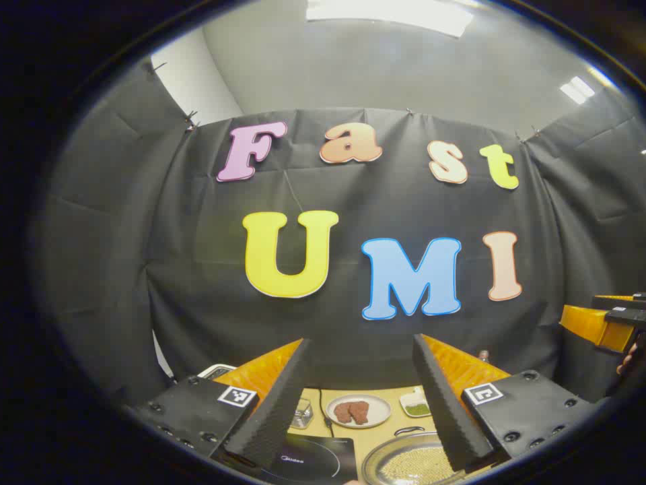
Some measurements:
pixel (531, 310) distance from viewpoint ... 57.4 cm.
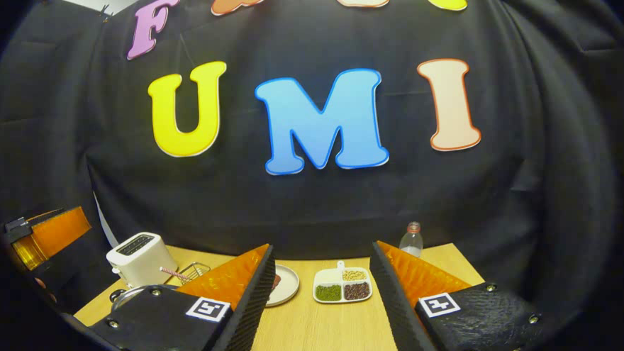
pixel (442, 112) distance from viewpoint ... 49.4 cm.
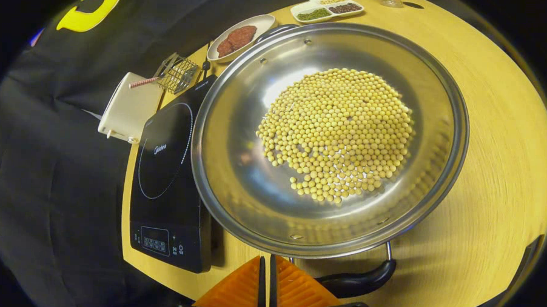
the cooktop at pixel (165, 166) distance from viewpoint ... 26.1 cm.
